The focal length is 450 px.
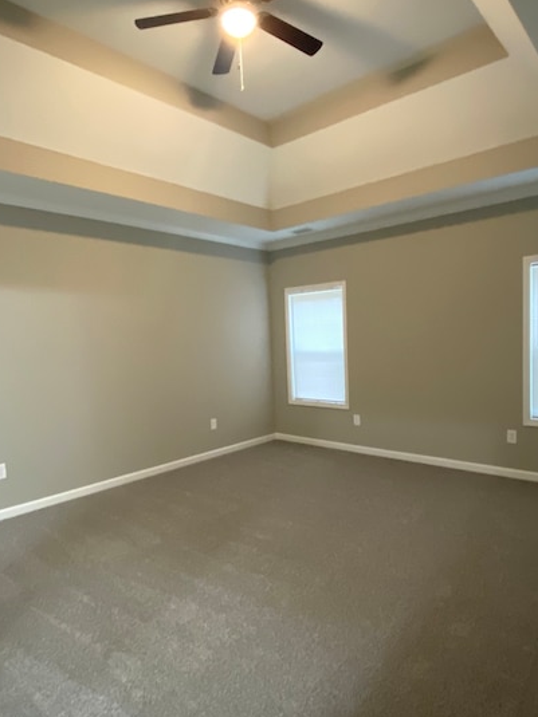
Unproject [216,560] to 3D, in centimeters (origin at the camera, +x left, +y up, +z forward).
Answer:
(33, -132, 286)

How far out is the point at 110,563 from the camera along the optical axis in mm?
2887

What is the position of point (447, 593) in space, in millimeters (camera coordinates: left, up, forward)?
(-969, -1278, 2352)

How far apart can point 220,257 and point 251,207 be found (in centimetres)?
84

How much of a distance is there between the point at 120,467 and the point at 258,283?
2.86 m

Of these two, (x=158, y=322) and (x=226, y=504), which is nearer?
(x=226, y=504)

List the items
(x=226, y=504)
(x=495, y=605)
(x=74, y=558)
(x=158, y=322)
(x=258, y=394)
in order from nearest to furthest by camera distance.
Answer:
1. (x=495, y=605)
2. (x=74, y=558)
3. (x=226, y=504)
4. (x=158, y=322)
5. (x=258, y=394)

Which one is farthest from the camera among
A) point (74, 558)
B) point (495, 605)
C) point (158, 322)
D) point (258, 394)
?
point (258, 394)

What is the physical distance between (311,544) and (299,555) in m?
0.16

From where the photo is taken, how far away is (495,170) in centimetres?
361

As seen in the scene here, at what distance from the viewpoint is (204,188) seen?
4.40 meters

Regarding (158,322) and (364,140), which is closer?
(364,140)

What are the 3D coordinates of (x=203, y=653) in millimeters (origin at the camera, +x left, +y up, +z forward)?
(296, -1351, 2006)

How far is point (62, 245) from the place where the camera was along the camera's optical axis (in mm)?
4206

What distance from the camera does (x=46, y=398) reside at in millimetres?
4077

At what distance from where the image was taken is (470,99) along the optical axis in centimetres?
335

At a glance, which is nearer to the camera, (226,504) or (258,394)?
(226,504)

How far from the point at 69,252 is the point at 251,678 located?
378cm

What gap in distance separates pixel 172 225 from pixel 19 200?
1422 mm

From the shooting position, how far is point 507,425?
4.14 m

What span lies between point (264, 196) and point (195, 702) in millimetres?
4470

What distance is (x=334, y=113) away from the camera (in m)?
3.89

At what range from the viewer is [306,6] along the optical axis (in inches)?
109
